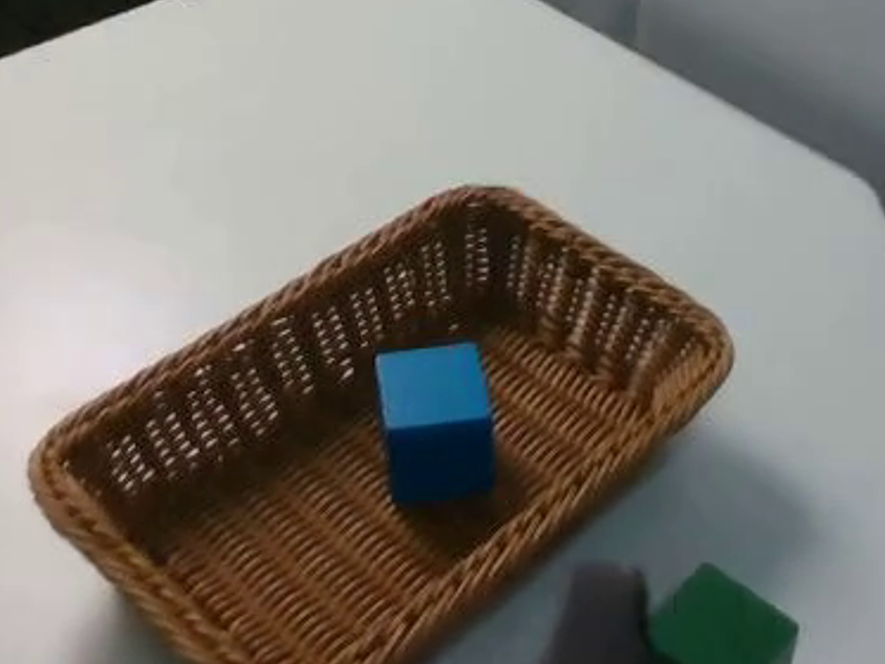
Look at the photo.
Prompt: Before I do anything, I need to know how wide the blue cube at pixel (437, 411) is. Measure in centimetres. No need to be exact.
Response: 5 centimetres.

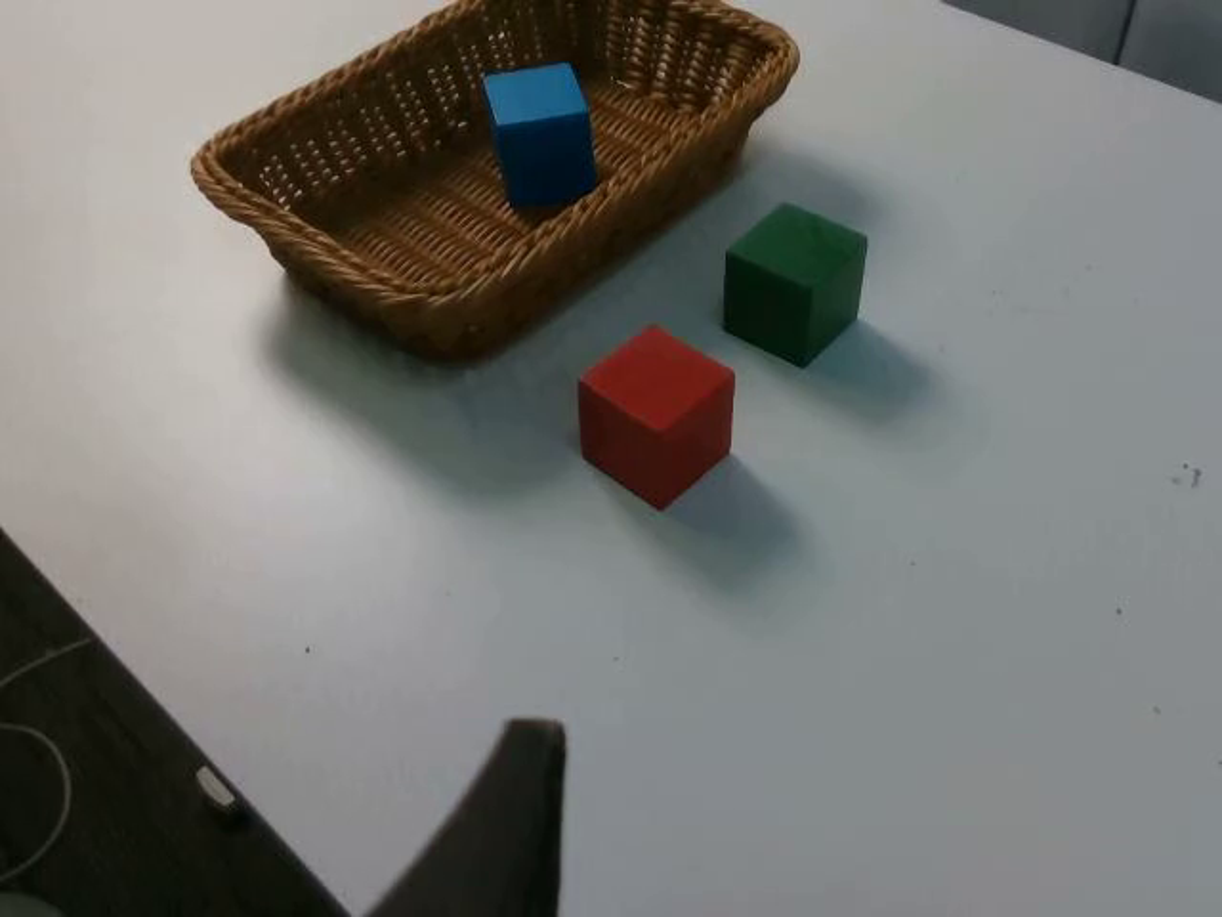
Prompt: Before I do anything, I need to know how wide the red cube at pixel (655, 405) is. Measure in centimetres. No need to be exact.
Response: 7 centimetres.

